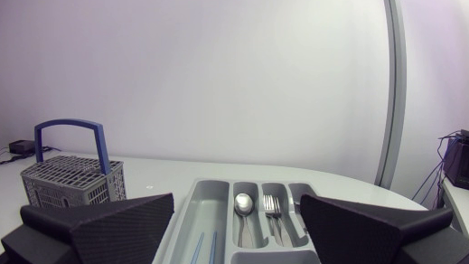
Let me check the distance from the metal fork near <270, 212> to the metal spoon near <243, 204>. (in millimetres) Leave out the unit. 63
